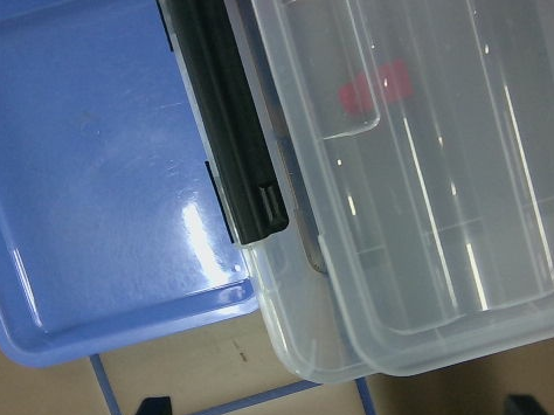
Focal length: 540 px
What's the range from the camera to the point at (88, 220)? A rough figure will do. Reply in plain English. 20 inches, roughly.
Find the depth of the point at (199, 354). A rough figure will do. Reply in plain English. The camera is 21 inches from the point at (199, 354).
What's the camera depth reading for the point at (43, 258)? A rough figure will do. Reply in plain English. Close to 20 inches.
How far is the point at (68, 243) to the point at (5, 402)? A rough figure will do. Reply in plain English. Approximately 7 inches.
Give me the range from the camera to the point at (68, 243). A rough figure will do. Reply in plain English. It's about 20 inches away.
How far away from the viewer does the point at (39, 150) sit? A rough figure will do. Reply in plain English. Looks like 20 inches.
